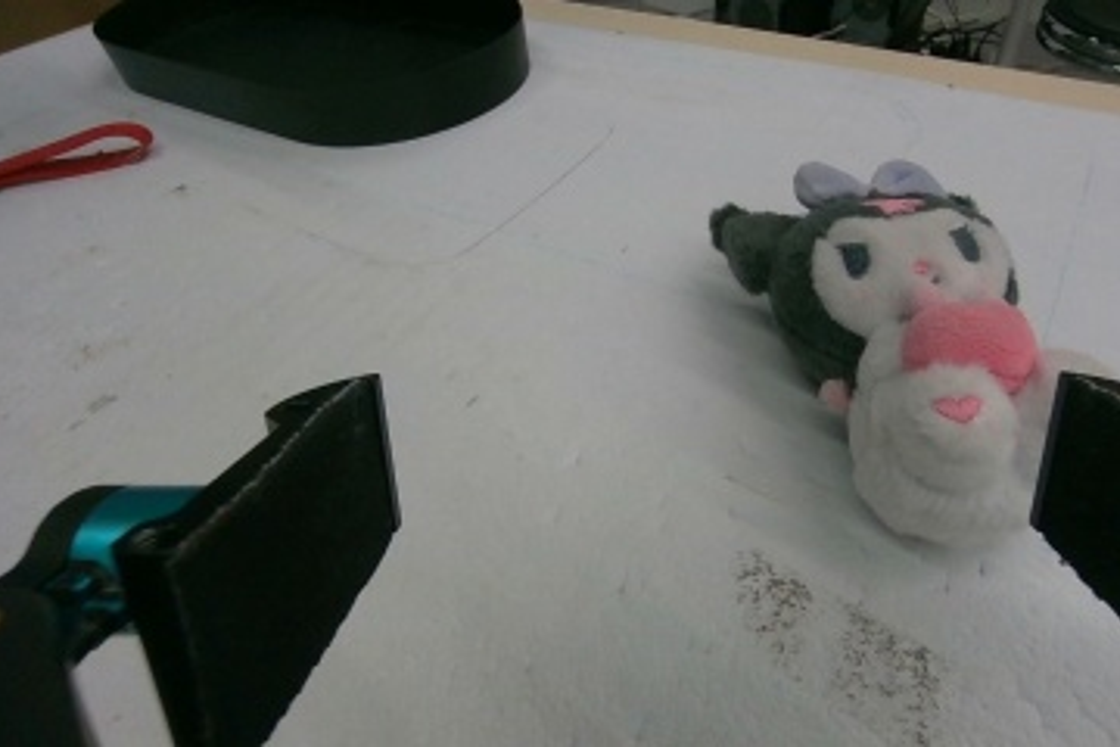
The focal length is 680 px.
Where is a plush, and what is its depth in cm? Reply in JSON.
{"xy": [910, 353], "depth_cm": 14.7}
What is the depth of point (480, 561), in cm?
17.3
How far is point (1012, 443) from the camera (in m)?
0.134
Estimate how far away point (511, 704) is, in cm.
14.8
